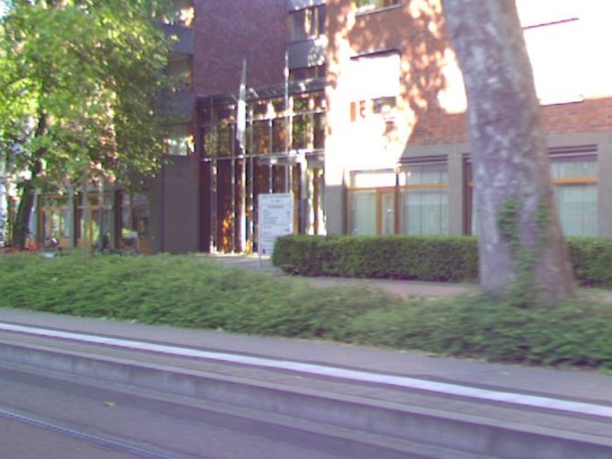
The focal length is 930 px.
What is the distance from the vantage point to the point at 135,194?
41.4 meters

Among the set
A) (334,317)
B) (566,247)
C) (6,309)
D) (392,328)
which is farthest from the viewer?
(6,309)

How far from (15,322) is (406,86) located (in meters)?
14.2

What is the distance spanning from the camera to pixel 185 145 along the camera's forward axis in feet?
151

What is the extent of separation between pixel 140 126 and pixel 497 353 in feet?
110

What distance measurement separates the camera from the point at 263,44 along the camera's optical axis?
48618 mm

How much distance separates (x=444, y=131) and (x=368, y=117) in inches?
110

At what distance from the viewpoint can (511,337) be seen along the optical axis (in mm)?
8215

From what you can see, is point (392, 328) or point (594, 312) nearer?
point (594, 312)

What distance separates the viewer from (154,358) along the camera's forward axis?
8.86 metres

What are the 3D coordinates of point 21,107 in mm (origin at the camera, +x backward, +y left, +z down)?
(-44131, 12659, -5352)

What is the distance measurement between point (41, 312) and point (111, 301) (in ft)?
6.88

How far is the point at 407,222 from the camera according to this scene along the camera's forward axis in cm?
2548

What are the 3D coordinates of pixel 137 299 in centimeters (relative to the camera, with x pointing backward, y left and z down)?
(-1294, 220, 91)

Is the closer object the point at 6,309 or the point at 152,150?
the point at 6,309

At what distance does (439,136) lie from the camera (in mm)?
24071

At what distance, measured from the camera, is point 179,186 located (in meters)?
45.3

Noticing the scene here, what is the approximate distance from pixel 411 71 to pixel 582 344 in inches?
699

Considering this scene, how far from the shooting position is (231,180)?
43856 mm

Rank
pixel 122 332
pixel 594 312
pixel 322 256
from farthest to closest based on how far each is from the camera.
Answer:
pixel 322 256 → pixel 122 332 → pixel 594 312

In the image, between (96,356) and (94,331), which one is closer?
(96,356)

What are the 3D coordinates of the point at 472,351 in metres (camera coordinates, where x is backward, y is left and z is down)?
(-8.67, -1.57, 1.11)

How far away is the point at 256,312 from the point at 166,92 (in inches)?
1377
